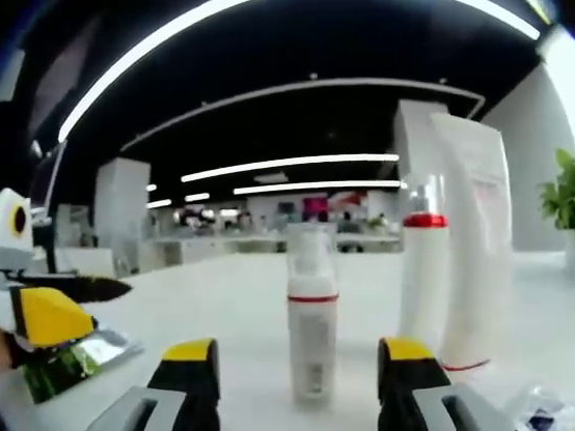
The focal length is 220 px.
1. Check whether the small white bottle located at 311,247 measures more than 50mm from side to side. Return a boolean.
False
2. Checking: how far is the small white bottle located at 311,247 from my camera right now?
12.1cm.
